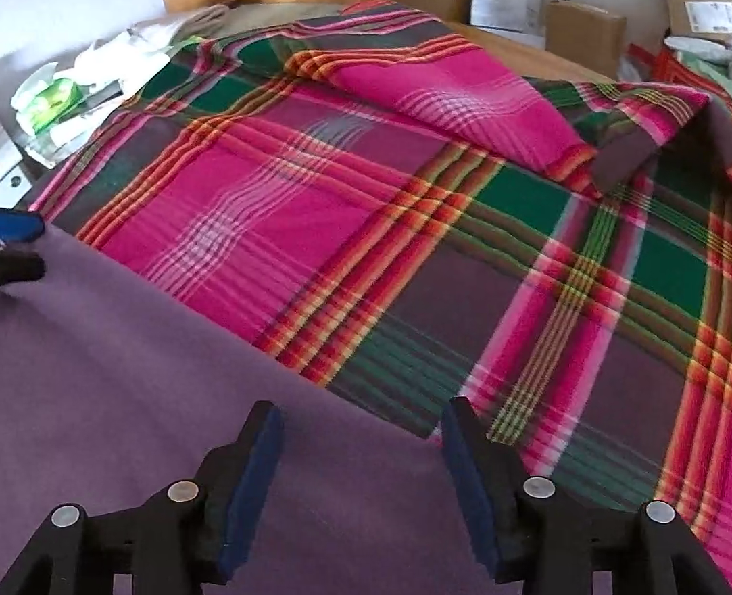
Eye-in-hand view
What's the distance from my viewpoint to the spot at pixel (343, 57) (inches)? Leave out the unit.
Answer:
8.9
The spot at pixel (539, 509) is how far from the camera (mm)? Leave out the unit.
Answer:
67
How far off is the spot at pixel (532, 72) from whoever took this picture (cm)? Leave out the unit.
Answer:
22.8
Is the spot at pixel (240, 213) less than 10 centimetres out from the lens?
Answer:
no
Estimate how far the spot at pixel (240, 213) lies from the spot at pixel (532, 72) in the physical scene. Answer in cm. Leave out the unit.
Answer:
20.3
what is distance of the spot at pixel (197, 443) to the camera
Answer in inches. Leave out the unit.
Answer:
4.6
